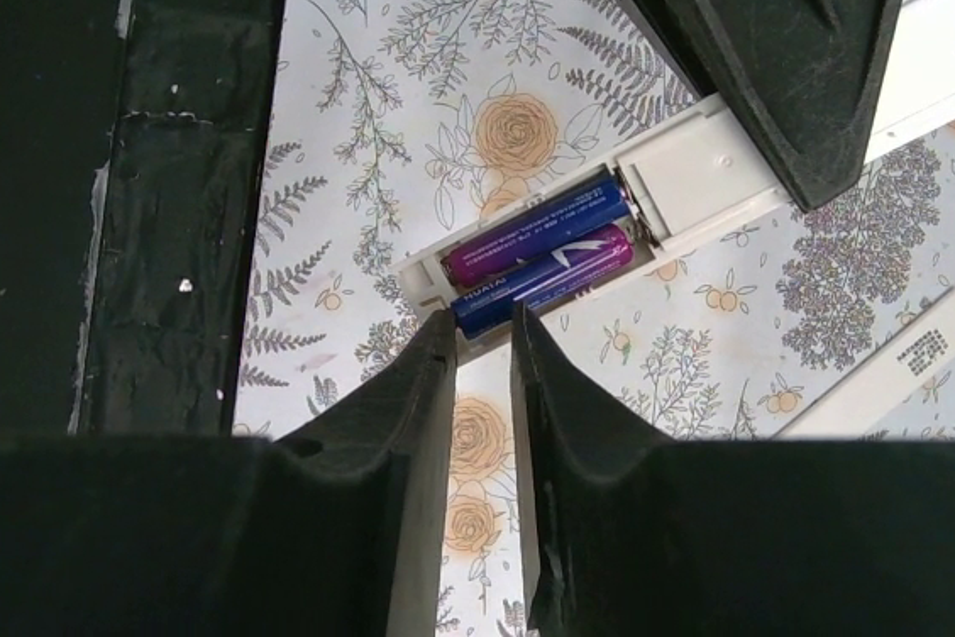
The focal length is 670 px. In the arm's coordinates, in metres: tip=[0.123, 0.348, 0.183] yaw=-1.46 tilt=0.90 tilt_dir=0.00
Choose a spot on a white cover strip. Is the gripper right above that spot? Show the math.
White cover strip: at (905, 366)
Where the gripper would land: (481, 321)
Offset right in the picture ≈ 0.238 m
Offset up in the picture ≈ -0.044 m
Picture right, in the arm's axes = (cos(yaw), sin(yaw)) = (cos(-1.46), sin(-1.46)) = (0.111, -0.994)
Picture up, in the arm's axes = (-sin(yaw), cos(yaw)) = (0.994, 0.111)
Move = offset right · picture right + offset up · picture up = 0.238 · (0.111, -0.994) + (-0.044) · (0.994, 0.111) = (-0.017, -0.241) m
Goal = tip + move = (0.123, 0.348) + (-0.017, -0.241) = (0.106, 0.107) m
Length of the move = √((-0.017)² + (-0.241)²) = 0.242 m
Lined up (within 0.02 m)? 0.242 ≥ 0.02, so no
